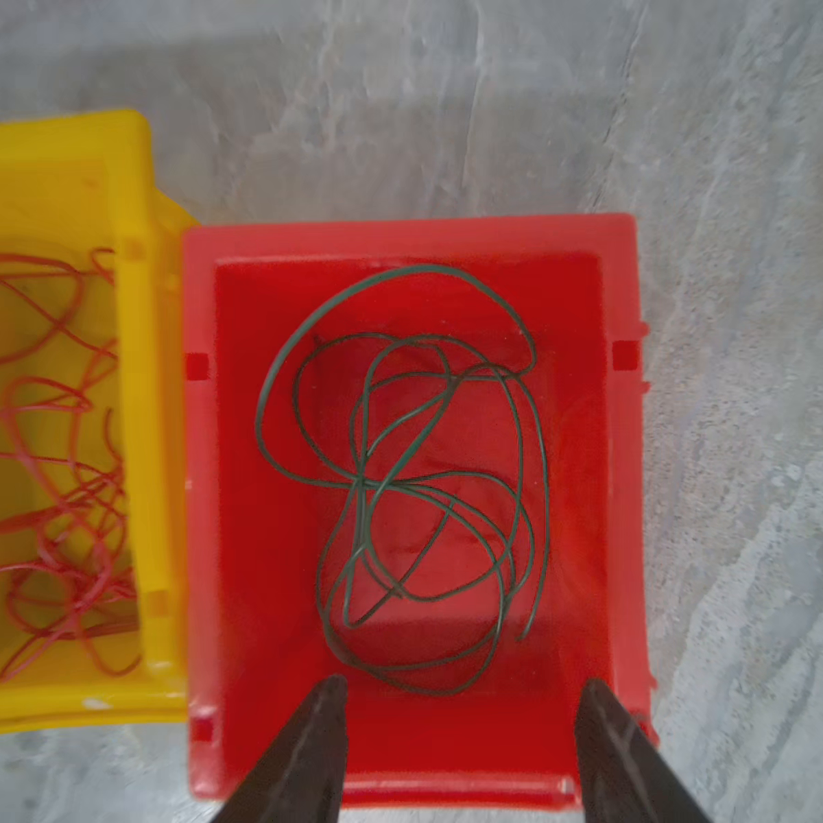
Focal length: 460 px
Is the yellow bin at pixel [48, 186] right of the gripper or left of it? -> left
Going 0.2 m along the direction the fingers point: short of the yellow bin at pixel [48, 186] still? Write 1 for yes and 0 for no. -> 0
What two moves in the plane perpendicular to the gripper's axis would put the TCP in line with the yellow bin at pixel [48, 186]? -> left 0.121 m and up 0.089 m
